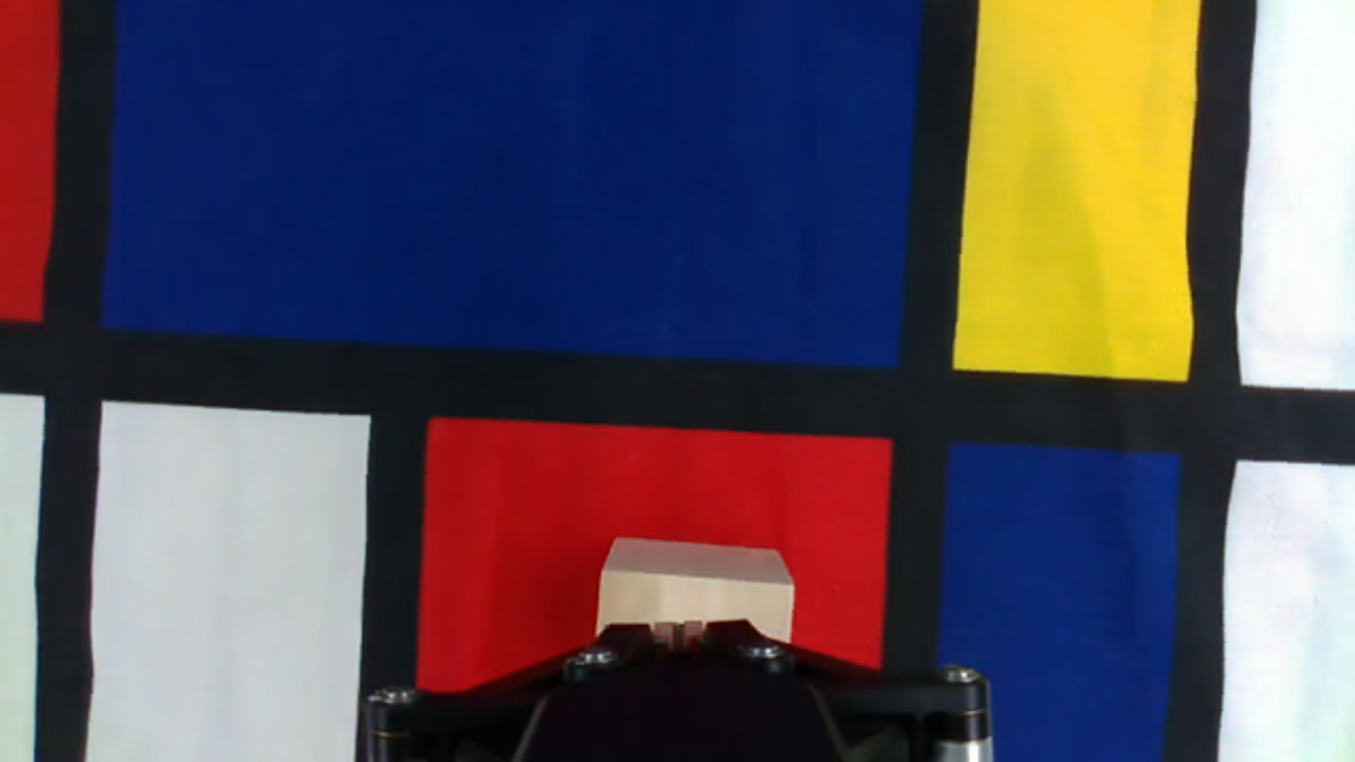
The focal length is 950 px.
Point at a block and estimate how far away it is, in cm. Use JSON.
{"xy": [670, 581], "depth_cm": 29.9}
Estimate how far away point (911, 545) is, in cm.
35.8
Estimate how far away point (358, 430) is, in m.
0.353
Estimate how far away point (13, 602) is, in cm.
35.3
